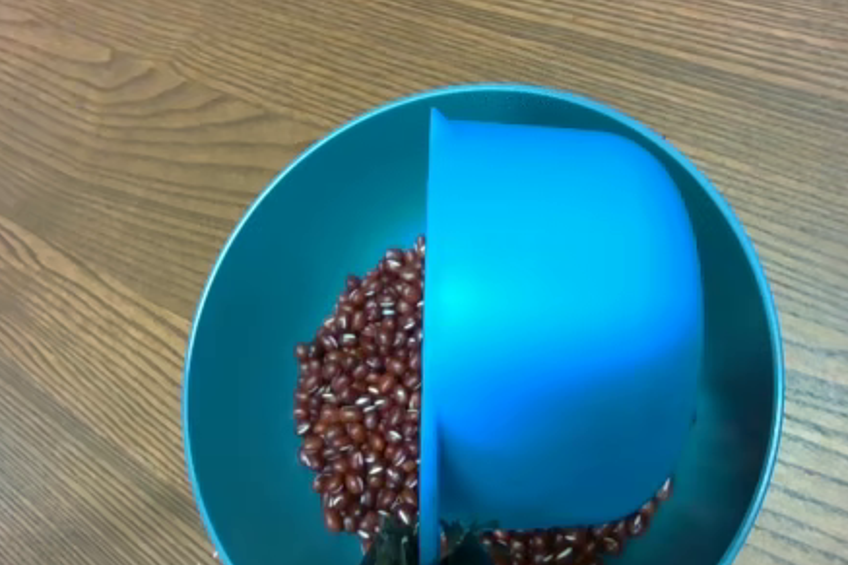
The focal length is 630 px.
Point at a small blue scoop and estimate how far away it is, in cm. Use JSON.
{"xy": [561, 301], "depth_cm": 8.9}
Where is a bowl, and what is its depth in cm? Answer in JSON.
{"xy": [338, 208], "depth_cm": 21.8}
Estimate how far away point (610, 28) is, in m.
0.29
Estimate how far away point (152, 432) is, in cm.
31.5
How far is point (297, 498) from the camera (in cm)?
21.4
